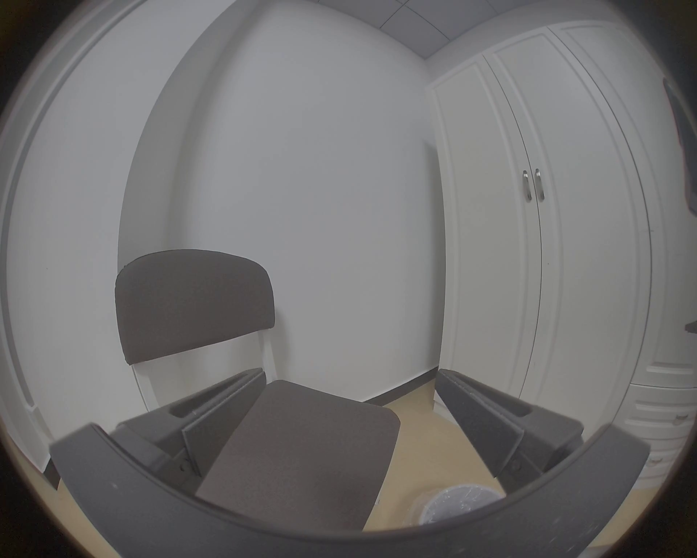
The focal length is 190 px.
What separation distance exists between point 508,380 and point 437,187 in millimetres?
1130

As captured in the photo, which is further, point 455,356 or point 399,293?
point 399,293

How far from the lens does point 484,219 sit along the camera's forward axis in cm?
60.5

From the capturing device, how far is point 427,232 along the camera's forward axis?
1.02 meters

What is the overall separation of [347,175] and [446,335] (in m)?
0.84

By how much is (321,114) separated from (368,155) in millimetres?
293

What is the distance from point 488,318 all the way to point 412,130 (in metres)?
1.17

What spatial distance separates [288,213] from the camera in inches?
25.36

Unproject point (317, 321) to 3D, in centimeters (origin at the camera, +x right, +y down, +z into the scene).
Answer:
(-11.8, 16.5, 72.1)

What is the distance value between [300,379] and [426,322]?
770 millimetres

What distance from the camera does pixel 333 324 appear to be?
0.75 metres

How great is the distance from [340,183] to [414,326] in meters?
0.82

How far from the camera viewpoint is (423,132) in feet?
3.31

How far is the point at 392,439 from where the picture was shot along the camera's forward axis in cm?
28.9

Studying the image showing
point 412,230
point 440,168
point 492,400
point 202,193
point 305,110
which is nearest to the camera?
point 492,400

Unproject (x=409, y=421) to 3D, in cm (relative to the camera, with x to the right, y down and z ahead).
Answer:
(31.5, 72.2, 78.2)

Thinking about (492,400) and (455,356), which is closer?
(492,400)

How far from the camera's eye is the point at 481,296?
2.089ft

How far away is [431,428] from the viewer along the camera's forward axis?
2.322 ft

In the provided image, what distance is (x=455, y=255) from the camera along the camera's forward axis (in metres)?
0.73

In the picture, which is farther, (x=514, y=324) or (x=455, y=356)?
(x=455, y=356)

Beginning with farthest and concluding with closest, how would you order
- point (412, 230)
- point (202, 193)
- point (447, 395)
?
point (412, 230) > point (202, 193) > point (447, 395)

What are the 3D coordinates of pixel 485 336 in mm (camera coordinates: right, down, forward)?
(546, 225, 618)
